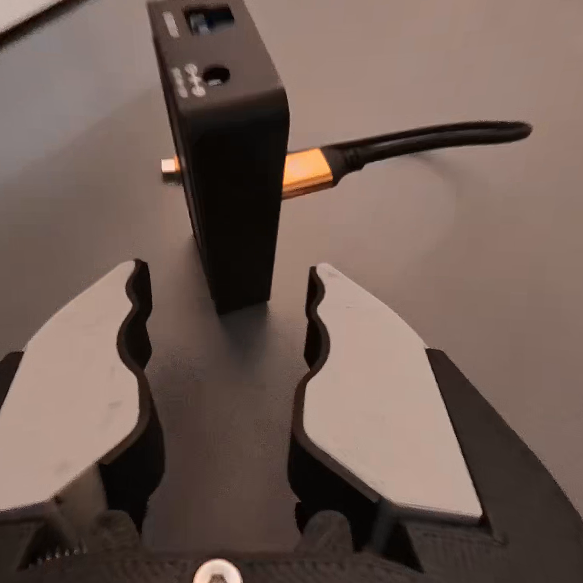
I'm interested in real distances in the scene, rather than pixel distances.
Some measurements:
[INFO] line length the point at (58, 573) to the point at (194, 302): 140 mm
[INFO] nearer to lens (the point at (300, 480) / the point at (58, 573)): The point at (58, 573)
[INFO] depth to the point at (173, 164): 210 mm
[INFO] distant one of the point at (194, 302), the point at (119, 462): The point at (194, 302)
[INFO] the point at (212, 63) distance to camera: 92 mm
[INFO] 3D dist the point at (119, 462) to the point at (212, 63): 84 mm
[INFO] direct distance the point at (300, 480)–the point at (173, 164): 178 mm
